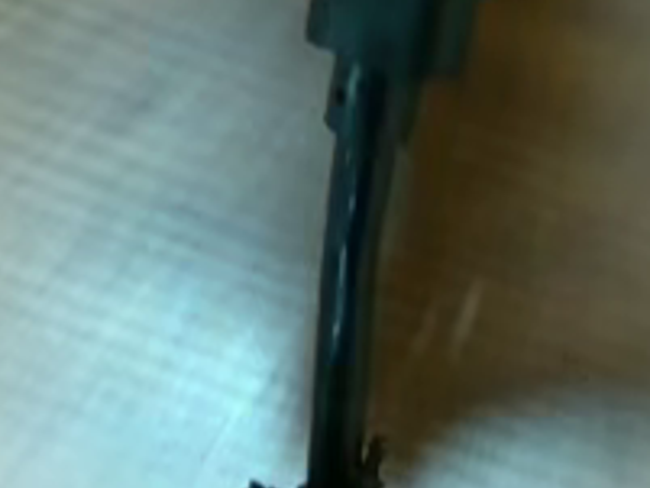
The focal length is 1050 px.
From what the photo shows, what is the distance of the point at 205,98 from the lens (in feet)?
0.33

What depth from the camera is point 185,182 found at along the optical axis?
0.11m

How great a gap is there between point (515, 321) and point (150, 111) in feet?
0.14

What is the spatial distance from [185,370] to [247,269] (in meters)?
0.01

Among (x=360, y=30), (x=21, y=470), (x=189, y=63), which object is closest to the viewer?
(x=360, y=30)

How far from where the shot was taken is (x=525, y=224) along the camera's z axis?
0.10 metres

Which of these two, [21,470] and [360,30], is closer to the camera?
[360,30]

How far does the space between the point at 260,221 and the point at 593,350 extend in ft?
0.12

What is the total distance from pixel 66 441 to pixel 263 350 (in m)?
0.03

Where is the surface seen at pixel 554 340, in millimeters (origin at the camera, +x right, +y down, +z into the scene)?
(23, 10, 107)

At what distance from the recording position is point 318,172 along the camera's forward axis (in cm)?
10.3

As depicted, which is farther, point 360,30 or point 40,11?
point 40,11

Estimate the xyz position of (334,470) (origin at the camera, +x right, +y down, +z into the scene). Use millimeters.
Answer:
(1, 20, 95)

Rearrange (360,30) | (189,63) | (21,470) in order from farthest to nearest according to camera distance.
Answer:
(21,470) → (189,63) → (360,30)

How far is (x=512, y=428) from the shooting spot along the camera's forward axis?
0.367 ft

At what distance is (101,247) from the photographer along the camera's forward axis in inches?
4.37

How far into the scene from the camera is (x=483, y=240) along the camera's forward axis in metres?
0.10

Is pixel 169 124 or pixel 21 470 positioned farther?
pixel 21 470

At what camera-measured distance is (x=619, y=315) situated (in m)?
0.10

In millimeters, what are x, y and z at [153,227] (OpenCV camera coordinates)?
(-18, -2, 109)

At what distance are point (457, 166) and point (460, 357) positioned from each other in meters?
0.02

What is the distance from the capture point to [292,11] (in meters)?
0.10
